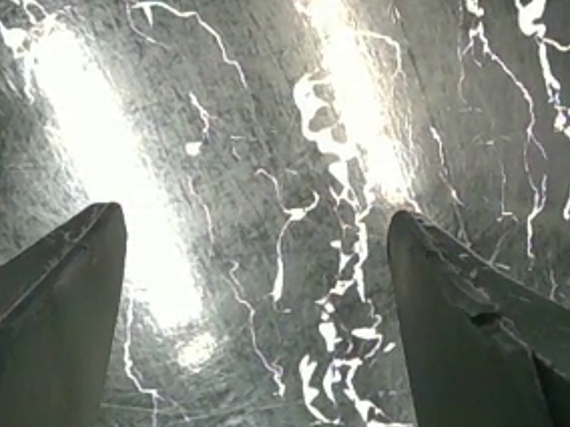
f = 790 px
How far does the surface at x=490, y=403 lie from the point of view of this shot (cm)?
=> It's 9 centimetres away.
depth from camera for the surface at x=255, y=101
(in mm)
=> Its depth is about 327 millimetres.
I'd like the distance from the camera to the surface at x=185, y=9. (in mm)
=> Close to 305 millimetres.
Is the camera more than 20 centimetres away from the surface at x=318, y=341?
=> Yep.
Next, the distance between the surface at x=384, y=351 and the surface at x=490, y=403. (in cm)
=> It's about 30 centimetres.
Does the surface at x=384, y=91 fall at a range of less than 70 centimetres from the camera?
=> Yep.
